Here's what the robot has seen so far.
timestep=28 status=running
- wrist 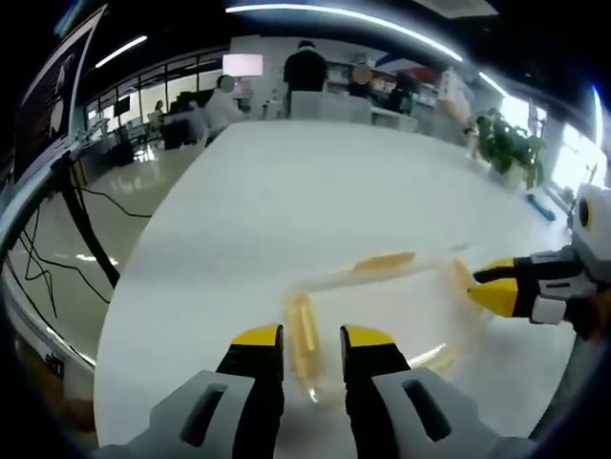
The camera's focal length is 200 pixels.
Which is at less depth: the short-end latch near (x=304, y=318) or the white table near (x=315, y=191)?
The short-end latch.

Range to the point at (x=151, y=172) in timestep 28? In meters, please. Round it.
2.26 m.

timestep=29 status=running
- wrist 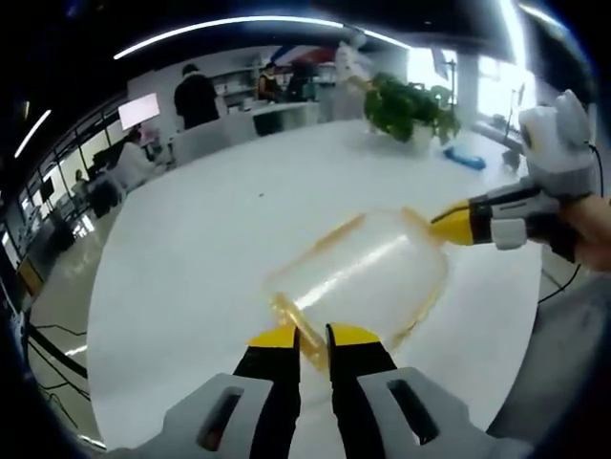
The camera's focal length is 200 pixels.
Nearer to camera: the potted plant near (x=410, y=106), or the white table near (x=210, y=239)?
The white table.

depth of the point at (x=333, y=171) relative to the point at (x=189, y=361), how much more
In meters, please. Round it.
0.36 m.

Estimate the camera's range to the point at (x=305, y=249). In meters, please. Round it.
0.31 m.

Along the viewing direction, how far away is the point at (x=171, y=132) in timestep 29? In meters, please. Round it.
2.84 m.

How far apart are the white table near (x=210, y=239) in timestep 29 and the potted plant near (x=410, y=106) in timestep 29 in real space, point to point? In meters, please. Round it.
0.67 m.

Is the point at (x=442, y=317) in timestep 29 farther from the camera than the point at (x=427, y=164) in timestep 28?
No.

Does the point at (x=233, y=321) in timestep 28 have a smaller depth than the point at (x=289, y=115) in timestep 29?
Yes.

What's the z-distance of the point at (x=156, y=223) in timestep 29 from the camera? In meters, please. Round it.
0.42 m.

